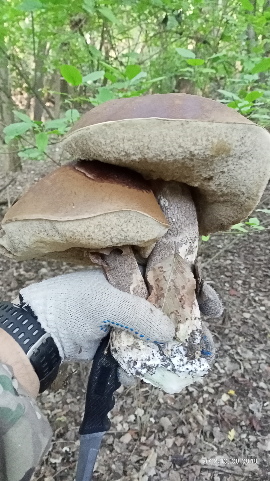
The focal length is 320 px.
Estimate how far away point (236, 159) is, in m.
0.249
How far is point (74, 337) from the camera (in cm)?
33.1
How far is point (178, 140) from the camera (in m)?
0.229
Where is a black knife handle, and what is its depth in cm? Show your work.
Position in the image: (100, 391)
Endpoints: (93, 432), (108, 335)
Apparent size = √((108 − 93)² + (432 − 335)²) = 98 px
Real size ≈ 10.2 cm
Distance from the camera = focal length × real size / apparent size = 320 × 10.2 / 98 = 33.3 cm
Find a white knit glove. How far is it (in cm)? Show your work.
Position in the image: (90, 312)
Endpoints: (19, 299), (174, 326)
Apparent size = √((174 − 19)² + (326 − 299)²) = 157 px
Real size ≈ 15.4 cm
Distance from the camera = focal length × real size / apparent size = 320 × 15.4 / 157 = 31.4 cm
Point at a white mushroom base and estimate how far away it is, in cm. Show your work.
Position in the image: (162, 358)
Endpoints: (113, 356), (205, 360)
Apparent size = √((205 − 113)² + (360 − 356)²) = 92 px
Real size ≈ 8.8 cm
Distance from the camera = focal length × real size / apparent size = 320 × 8.8 / 92 = 30.6 cm
